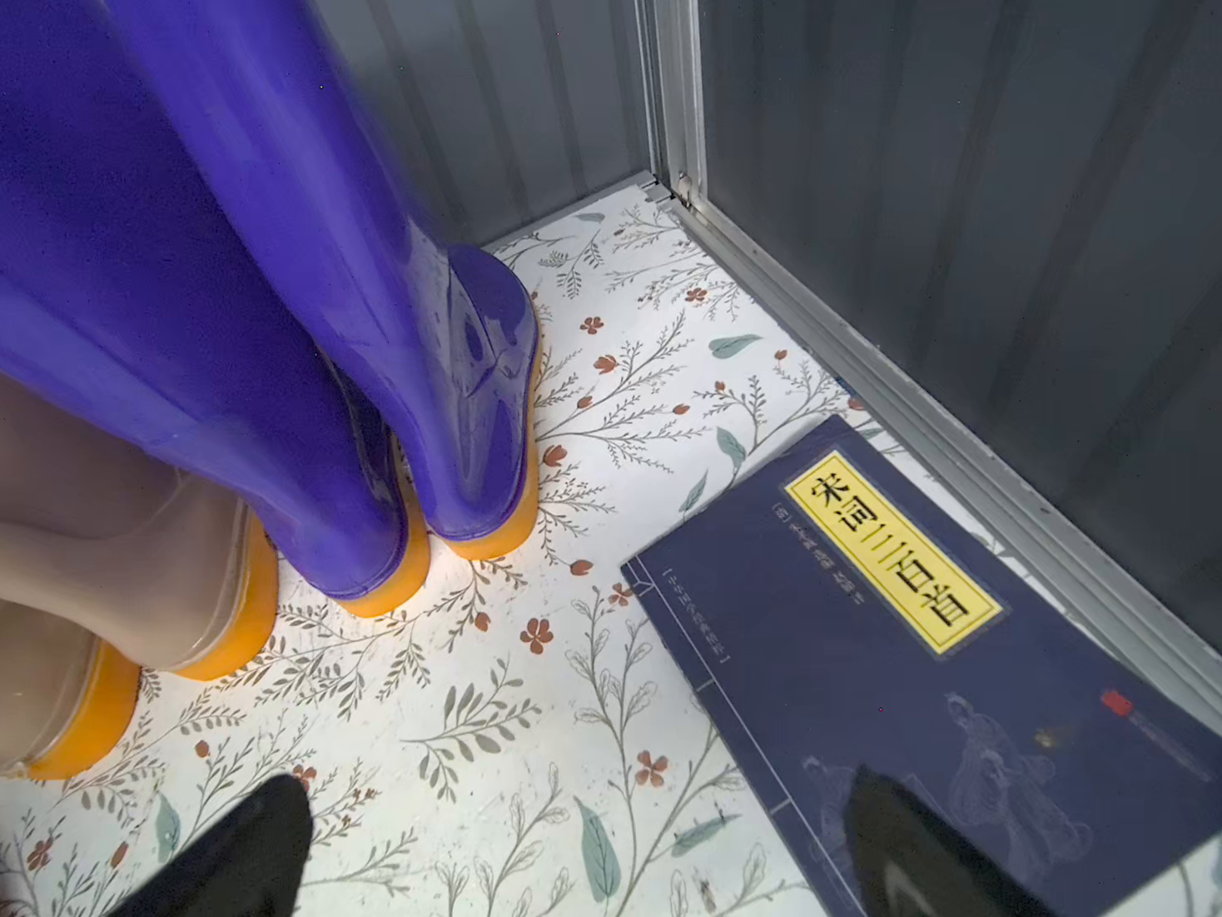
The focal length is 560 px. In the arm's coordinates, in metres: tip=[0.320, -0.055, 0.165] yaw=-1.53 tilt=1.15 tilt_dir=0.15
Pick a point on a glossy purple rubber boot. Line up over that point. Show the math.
Glossy purple rubber boot: at (14, 208)
Spot straight below the gripper: (673, 896)
Gap right in the image ≈ -0.122 m
Gap up in the image ≈ 0.105 m
Image right, in the arm's axes = (cos(yaw), sin(yaw)) = (cos(-1.53), sin(-1.53)) = (0.041, -0.999)
Image up, in the arm's axes = (-sin(yaw), cos(yaw)) = (0.999, 0.041)
Move = gap right × image right + gap up × image up = -0.122 × (0.041, -0.999) + 0.105 × (0.999, 0.041) = (0.100, 0.126) m
Goal = tip + move = (0.320, -0.055) + (0.100, 0.126) = (0.420, 0.071) m
Length of the move = √(0.100² + 0.126²) = 0.161 m
Lined up before the move (within 0.02 m)? 0.161 ≥ 0.02, so no
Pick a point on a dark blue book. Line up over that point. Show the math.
Dark blue book: at (857, 638)
Spot straight below the gripper: (673, 896)
Gap right in the image ≈ 0.084 m
Gap up in the image ≈ 0.081 m
Image right, in the arm's axes = (cos(yaw), sin(yaw)) = (cos(-1.53), sin(-1.53)) = (0.041, -0.999)
Image up, in the arm's axes = (-sin(yaw), cos(yaw)) = (0.999, 0.041)
Move = gap right × image right + gap up × image up = 0.084 × (0.041, -0.999) + 0.081 × (0.999, 0.041) = (0.084, -0.081) m
Goal = tip + move = (0.320, -0.055) + (0.084, -0.081) = (0.404, -0.136) m
Length of the move = √(0.084² + (-0.081)²) = 0.117 m
Lined up before the move (within 0.02 m)? 0.117 ≥ 0.02, so no
